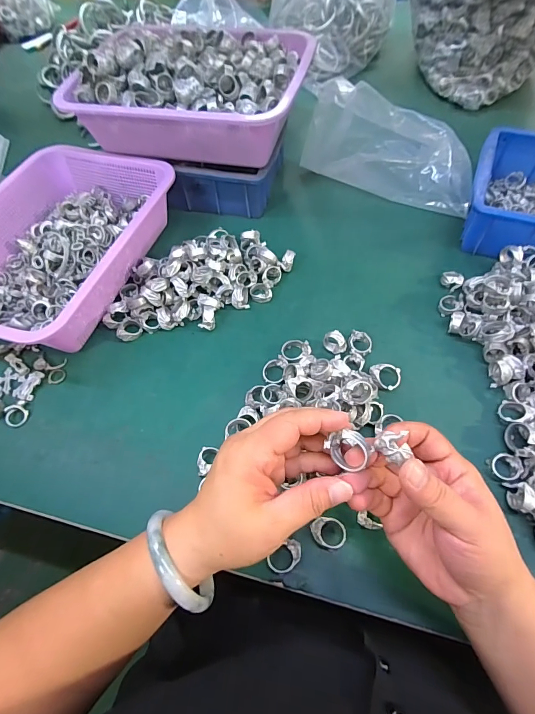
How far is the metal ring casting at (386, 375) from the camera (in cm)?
38.7
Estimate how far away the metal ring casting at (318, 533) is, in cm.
31.8
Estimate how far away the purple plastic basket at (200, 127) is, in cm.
48.8
